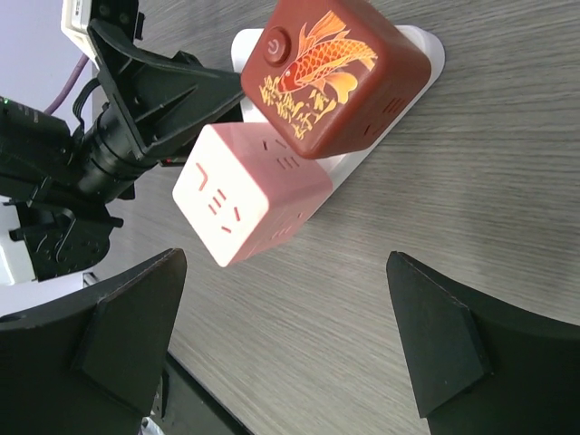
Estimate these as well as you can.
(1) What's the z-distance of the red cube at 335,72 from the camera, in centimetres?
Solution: about 13 cm
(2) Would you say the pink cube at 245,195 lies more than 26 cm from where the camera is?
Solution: no
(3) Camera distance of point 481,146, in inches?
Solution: about 7 in
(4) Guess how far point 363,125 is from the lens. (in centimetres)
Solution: about 15 cm
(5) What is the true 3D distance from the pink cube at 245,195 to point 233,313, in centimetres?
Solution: about 21 cm
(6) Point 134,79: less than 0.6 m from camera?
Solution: yes
